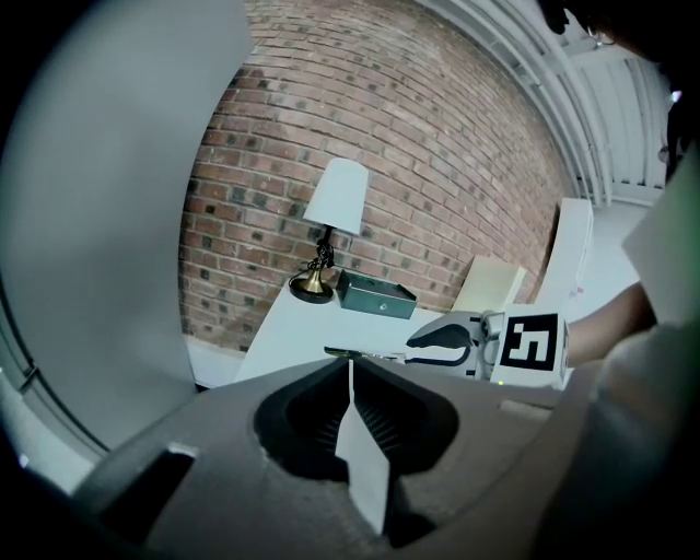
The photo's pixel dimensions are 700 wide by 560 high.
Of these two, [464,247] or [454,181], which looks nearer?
[454,181]

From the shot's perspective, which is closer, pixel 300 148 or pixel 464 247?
pixel 300 148

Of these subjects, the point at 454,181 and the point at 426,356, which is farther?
the point at 454,181

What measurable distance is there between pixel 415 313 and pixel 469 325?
458 millimetres

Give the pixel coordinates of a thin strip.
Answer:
(360, 353)

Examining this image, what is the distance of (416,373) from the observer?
7.8 cm

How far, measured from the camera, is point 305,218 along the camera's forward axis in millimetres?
388

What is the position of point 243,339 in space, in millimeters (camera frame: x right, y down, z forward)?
(-442, 257, 587)

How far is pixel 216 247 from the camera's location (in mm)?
464

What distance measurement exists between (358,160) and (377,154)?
0.073m

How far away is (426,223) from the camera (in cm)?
58.8

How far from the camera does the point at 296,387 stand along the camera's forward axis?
0.214 ft

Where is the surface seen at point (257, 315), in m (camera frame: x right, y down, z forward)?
(-0.352, 0.144, 0.568)

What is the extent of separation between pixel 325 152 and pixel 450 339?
0.586m

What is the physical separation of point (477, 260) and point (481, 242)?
0.103 meters

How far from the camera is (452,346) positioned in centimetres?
22.0

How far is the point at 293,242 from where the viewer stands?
1.696 ft

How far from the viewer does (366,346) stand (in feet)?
1.103
